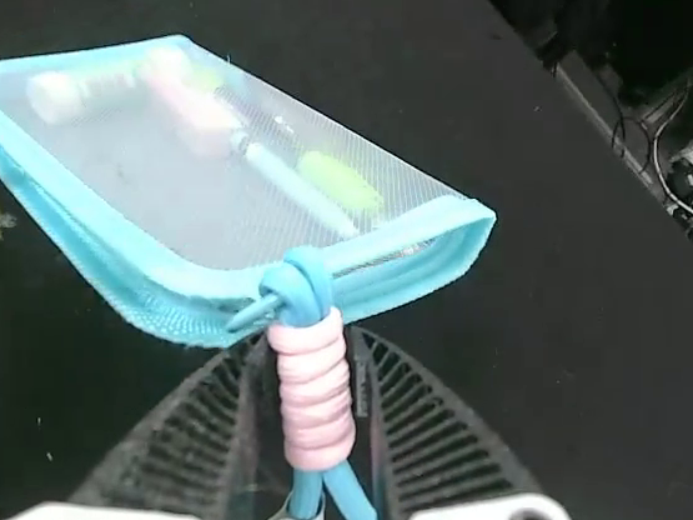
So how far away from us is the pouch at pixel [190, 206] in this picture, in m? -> 0.200 meters
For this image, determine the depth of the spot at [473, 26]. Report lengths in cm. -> 41.7 centimeters
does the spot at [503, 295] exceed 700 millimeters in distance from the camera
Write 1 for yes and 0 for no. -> 0
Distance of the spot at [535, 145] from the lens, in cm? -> 39.9 centimeters
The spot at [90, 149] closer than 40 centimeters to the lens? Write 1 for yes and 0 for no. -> 1
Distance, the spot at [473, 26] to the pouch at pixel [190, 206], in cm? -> 30.4 centimeters
